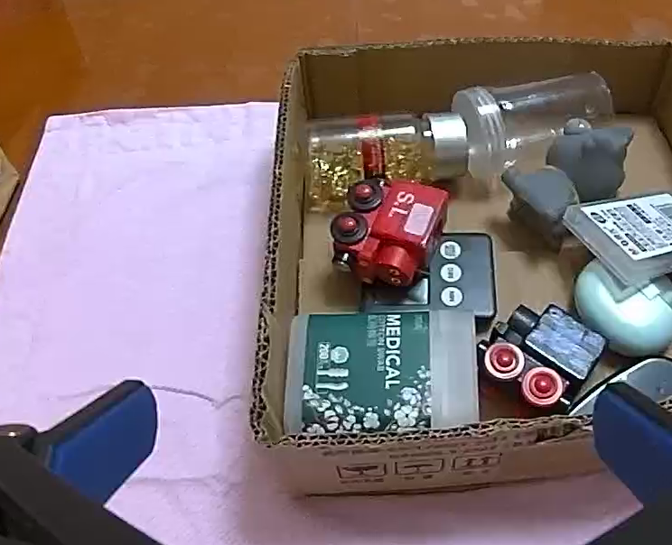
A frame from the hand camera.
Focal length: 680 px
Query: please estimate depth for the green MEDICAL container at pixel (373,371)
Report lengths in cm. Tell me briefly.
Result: Roughly 28.6 cm from the viewpoint.
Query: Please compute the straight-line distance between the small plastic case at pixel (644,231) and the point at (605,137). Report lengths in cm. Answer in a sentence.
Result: It comes to 5.5 cm.
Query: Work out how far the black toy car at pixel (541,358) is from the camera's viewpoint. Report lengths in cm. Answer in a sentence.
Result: I'd estimate 29.7 cm.
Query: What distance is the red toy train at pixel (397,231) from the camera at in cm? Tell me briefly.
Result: Approximately 32.4 cm.
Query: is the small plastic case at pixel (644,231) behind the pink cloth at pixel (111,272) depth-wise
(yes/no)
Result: No
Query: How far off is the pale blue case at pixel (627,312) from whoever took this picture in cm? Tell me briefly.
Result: 30.8 cm from the camera.
